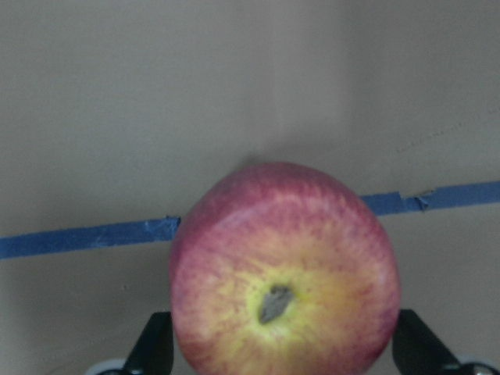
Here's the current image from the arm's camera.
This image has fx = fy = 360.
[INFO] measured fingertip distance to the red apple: 6.2 cm
